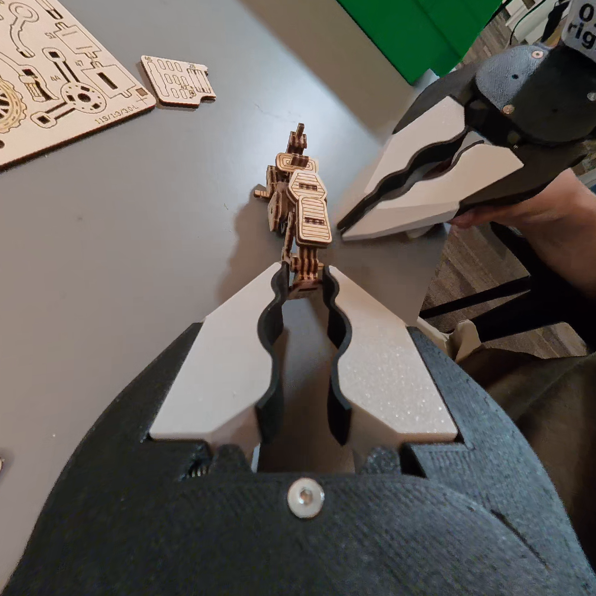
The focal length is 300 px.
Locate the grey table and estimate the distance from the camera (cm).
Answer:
(108, 246), 12.9 cm

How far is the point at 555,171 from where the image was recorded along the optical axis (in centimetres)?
15.0

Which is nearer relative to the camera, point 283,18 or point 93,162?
point 93,162

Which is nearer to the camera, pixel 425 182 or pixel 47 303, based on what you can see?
pixel 47 303

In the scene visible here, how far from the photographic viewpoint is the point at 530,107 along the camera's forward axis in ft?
0.52

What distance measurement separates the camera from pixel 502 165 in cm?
15.6

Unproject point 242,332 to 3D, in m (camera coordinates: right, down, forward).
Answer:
(-0.016, 0.010, 0.092)

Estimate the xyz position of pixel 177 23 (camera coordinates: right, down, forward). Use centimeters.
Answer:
(-7.2, -16.6, 18.3)

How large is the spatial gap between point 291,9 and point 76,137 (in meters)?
0.23

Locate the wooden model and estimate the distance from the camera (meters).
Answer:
(299,203), 0.134 meters

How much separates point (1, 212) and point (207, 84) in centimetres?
12.6

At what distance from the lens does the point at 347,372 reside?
0.08 metres

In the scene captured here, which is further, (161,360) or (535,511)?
(161,360)

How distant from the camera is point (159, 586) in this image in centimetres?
4.2

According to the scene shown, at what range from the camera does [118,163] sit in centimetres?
14.1

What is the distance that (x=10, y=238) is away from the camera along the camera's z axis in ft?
0.37

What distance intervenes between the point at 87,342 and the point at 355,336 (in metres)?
0.10

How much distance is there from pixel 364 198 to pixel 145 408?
0.15 m

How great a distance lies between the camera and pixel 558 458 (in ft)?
0.60
